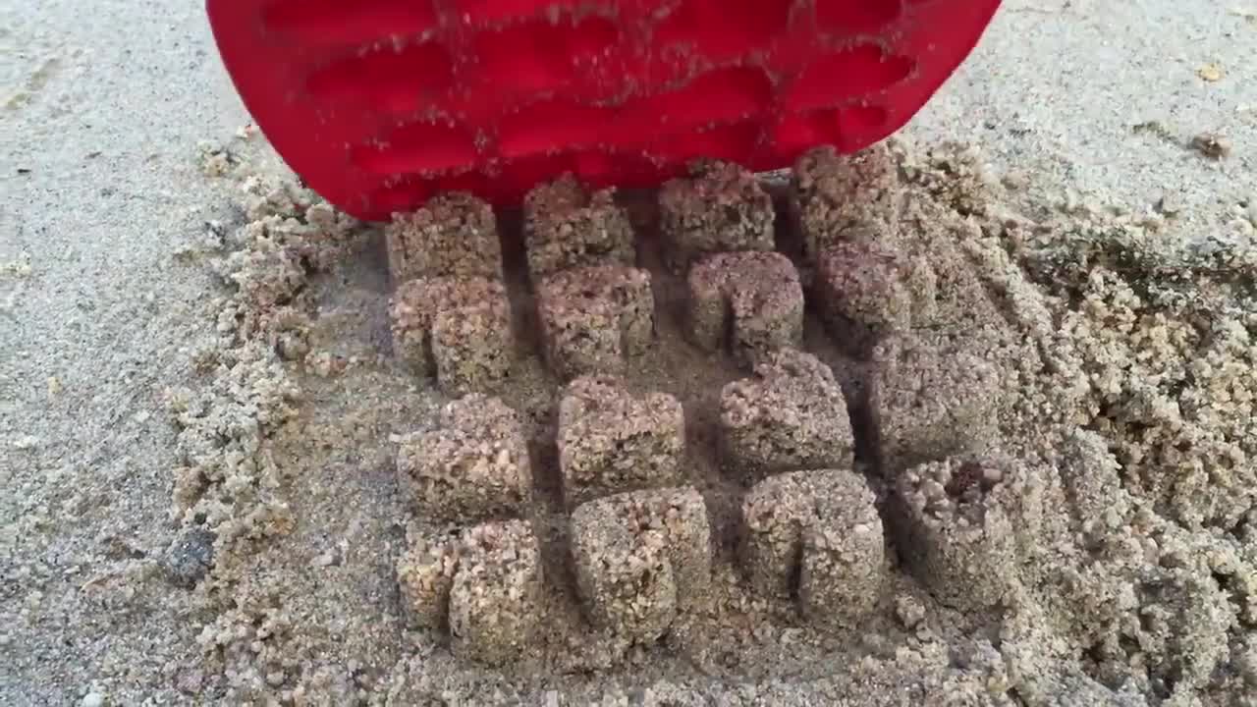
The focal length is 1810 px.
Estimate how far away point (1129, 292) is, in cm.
41.3
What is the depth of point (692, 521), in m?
0.346
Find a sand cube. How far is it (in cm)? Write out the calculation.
Location: (641, 559)
Edge pixels: (606, 629), (678, 488)
Size in pixels = sqrt((678 - 606)^2 + (629 - 488)^2) = 158 px
Real size: about 3.0 cm
Depth = focal length * real size / size in pixels = 1810 * 3.0 / 158 = 34.4 cm
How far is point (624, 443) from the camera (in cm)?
35.7
